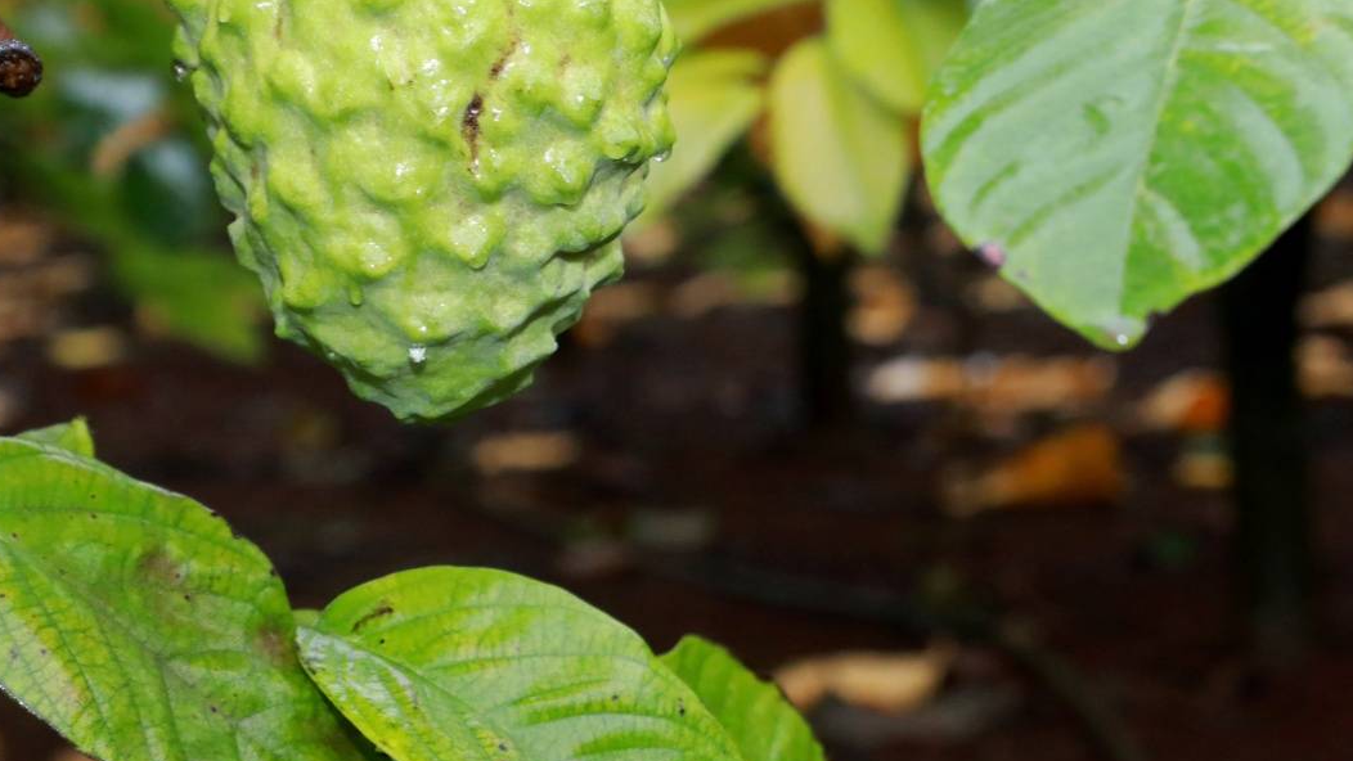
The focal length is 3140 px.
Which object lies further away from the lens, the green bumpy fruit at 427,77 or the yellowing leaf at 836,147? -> The yellowing leaf is deeper.
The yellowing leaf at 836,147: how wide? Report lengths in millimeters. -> I'd say 47 millimeters.
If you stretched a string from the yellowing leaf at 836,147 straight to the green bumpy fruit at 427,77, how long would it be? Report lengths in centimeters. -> My estimate is 54.2 centimeters.
